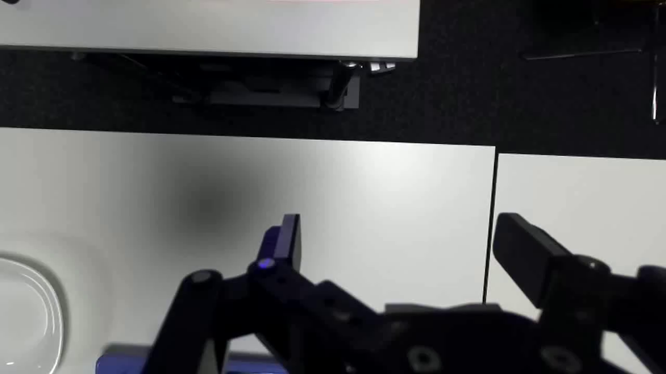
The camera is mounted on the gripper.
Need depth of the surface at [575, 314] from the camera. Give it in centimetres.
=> Somewhere near 8.4 centimetres.
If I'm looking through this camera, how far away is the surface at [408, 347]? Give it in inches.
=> Maybe 2.9 inches.
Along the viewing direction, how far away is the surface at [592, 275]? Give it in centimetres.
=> It's about 10.6 centimetres away.
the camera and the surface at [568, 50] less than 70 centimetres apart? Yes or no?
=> no
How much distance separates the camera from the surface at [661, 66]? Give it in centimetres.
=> Estimated at 126.2 centimetres.
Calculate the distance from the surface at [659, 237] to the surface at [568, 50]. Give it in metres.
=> Straight line: 0.905 metres.
